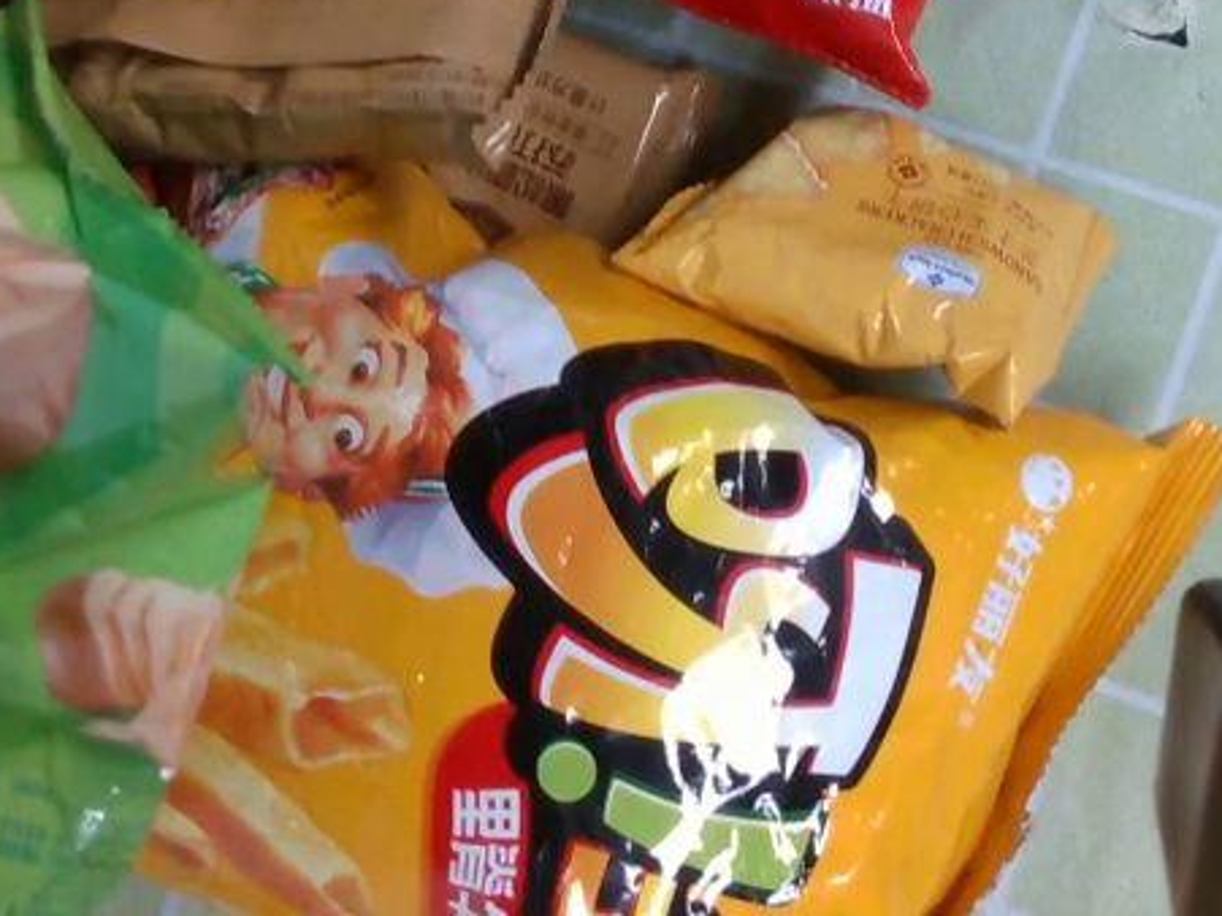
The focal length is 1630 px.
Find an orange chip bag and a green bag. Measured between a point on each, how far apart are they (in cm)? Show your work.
Orange chip bag: at (871, 245), depth ≈ 29.6 cm
Green bag: at (28, 359), depth ≈ 19.9 cm
Difference across the image ≈ 11.6 cm
Depth difference = 29.6 - 19.9 = 9.7 cm
Straight-line distance = √(difference across the image² + depth difference²) = √(11.6² + 9.7²) = 15.1 cm
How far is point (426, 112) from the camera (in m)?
0.262
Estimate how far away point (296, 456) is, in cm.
27.0
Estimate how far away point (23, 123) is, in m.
0.244
